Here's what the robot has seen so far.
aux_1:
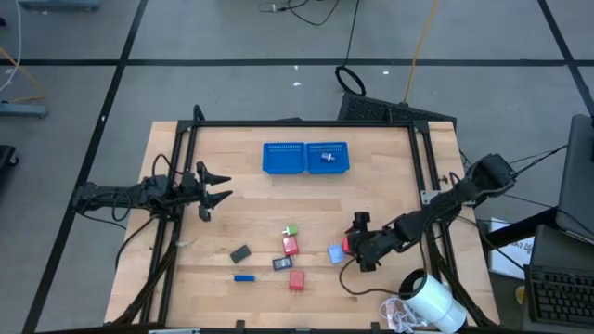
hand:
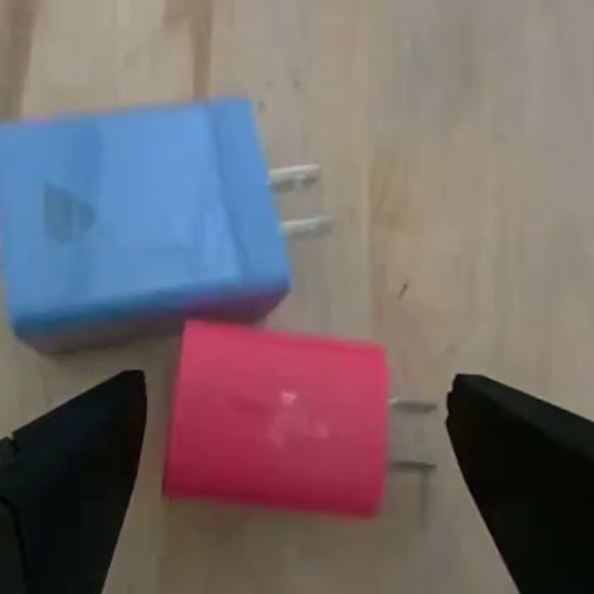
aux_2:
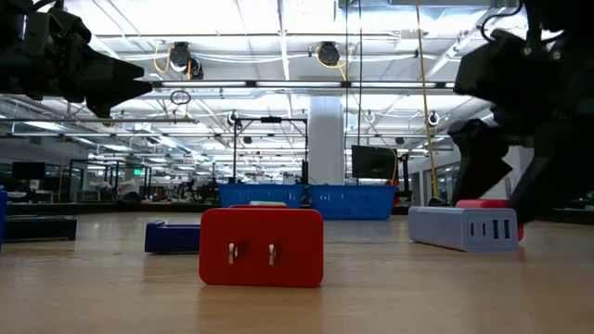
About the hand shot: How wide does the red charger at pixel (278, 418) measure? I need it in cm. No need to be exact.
4 cm.
